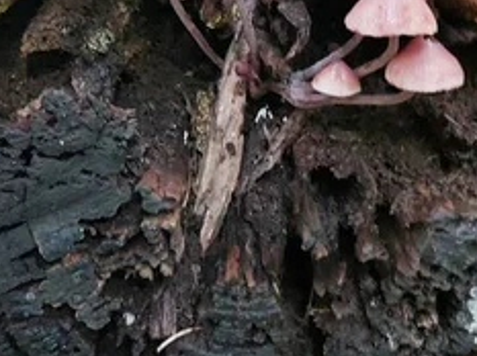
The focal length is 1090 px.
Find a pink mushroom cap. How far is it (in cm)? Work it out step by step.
Location: (392, 11)
Edge pixels: (347, 15), (430, 11)
Span in pixels = sqrt((430 - 347)**2 + (15 - 11)**2) = 83 px
Real span ~ 2.3 cm
Distance from the camera = focal length * real span / span in pixels = 1090 * 2.3 / 83 = 30.2 cm
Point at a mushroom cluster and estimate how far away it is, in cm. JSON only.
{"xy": [365, 17], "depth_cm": 30.4}
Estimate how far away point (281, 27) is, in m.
0.347
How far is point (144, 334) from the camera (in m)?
0.333
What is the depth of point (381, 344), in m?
0.337
